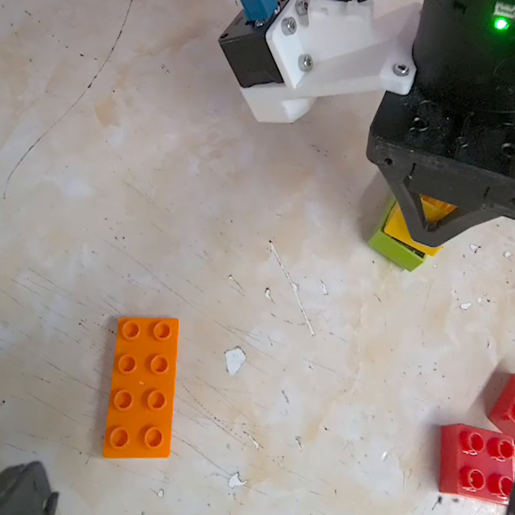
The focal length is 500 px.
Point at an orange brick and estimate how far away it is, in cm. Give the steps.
Pixel: (147, 337)
Edges: (111, 385), (174, 391)
Apparent size = √((174 - 111)² + (391 - 385)²) = 63 px
True size ≈ 3.1 cm
Depth = focal length · true size / apparent size = 500 · 3.1 / 63 = 24.6 cm
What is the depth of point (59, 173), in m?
0.30
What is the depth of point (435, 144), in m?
0.18
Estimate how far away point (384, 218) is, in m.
0.30
